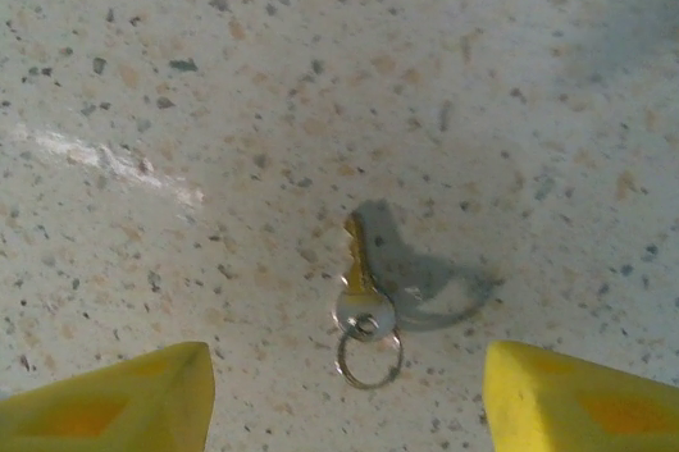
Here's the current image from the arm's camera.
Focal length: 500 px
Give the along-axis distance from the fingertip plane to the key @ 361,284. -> about 2.4 cm
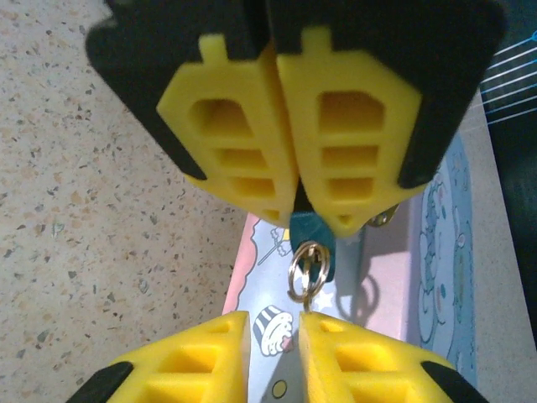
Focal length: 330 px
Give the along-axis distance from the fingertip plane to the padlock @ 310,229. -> about 0.6 cm
